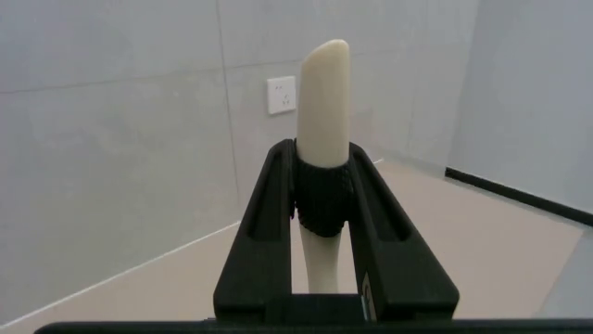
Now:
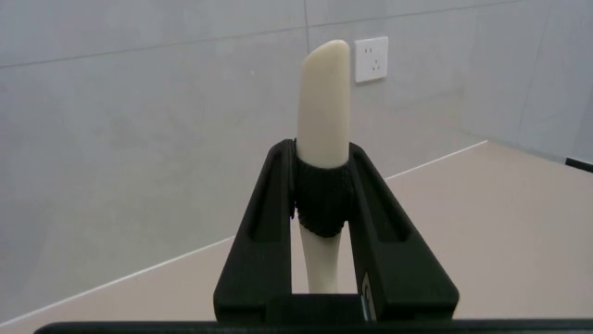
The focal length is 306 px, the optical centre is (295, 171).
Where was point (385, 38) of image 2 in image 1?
[293, 77]
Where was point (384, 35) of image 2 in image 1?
[291, 75]
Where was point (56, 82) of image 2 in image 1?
out of view
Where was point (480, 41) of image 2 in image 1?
[369, 79]
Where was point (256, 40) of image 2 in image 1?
[180, 79]
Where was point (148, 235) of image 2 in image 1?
[76, 257]
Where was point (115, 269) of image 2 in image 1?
[38, 294]
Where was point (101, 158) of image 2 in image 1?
[27, 186]
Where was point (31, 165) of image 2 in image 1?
out of view
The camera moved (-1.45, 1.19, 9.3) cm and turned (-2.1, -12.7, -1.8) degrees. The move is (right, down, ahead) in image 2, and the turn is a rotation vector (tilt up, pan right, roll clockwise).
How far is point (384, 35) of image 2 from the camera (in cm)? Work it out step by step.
In image 1: (291, 75)
Lens distortion: small
Corrected for the turn = (291, 75) rotated by (2.1, 12.7, 1.8) degrees = (364, 61)
Parallax in y = 61 − 35 = 26 px
Pixels from centre = 61 − 171 = -110 px
Depth = (focal length × move down − pixels from centre × move ahead) ÷ parallax = (306 × 1.19 − (-110) × 9.3) ÷ 26 = (364.14 − (-1023)) ÷ 26 = 1387.14 ÷ 26 = 53.4 cm
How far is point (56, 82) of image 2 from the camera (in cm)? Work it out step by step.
In image 1: out of view, so can't triangulate
Depth ≈ 35.3 cm
